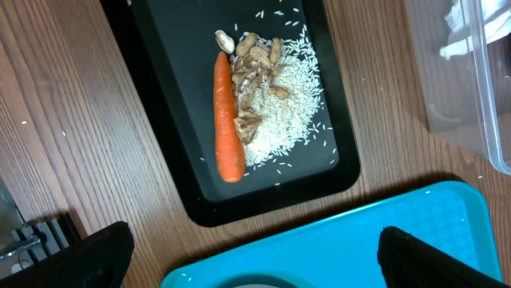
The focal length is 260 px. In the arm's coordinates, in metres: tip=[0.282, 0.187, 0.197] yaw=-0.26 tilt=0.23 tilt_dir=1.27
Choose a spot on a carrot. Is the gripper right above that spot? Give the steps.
Carrot: at (229, 152)
Where the gripper would land: (254, 138)
Gap right in the image ≈ -0.025 m
Gap up in the image ≈ -0.014 m
Image right, in the arm's axes = (cos(yaw), sin(yaw)) = (cos(-0.26), sin(-0.26)) = (0.966, -0.257)
Image up, in the arm's axes = (-sin(yaw), cos(yaw)) = (0.257, 0.966)
Move = gap right × image right + gap up × image up = -0.025 × (0.966, -0.257) + (-0.014) × (0.257, 0.966) = (-0.028, -0.007) m
New position = tip + move = (0.282, 0.187) + (-0.028, -0.007) = (0.254, 0.180) m
Distance to move = √((-0.028)² + (-0.007)²) = 0.029 m
Lined up (within 0.02 m)? 0.029 ≥ 0.02, so no
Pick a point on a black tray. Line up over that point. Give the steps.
Black tray: at (164, 29)
Where the gripper would land: (254, 138)
Gap right in the image ≈ -0.094 m
Gap up in the image ≈ 0.109 m
Image right, in the arm's axes = (cos(yaw), sin(yaw)) = (cos(-0.26), sin(-0.26)) = (0.966, -0.257)
Image up, in the arm's axes = (-sin(yaw), cos(yaw)) = (0.257, 0.966)
Move = gap right × image right + gap up × image up = -0.094 × (0.966, -0.257) + 0.109 × (0.257, 0.966) = (-0.063, 0.129) m
New position = tip + move = (0.282, 0.187) + (-0.063, 0.129) = (0.219, 0.316) m
Distance to move = √((-0.063)² + 0.129²) = 0.144 m
Lined up to begin with (within 0.02 m)? 0.144 ≥ 0.02, so no
